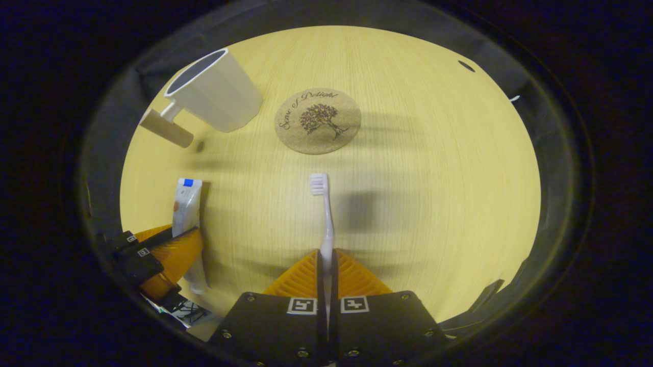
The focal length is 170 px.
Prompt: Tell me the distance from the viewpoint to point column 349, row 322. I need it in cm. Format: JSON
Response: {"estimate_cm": 5.0}

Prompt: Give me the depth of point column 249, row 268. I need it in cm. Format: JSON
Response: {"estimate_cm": 14.2}

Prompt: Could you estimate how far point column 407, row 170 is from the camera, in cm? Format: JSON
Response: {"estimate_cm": 13.3}

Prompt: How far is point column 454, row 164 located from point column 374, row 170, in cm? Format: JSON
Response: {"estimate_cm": 9.1}

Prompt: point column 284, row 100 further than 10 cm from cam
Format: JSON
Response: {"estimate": true}

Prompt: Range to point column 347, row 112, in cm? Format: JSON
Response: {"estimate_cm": 13.8}

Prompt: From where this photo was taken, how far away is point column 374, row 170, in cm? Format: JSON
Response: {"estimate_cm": 13.6}

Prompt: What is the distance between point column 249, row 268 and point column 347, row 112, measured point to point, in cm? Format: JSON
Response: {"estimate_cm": 19.5}

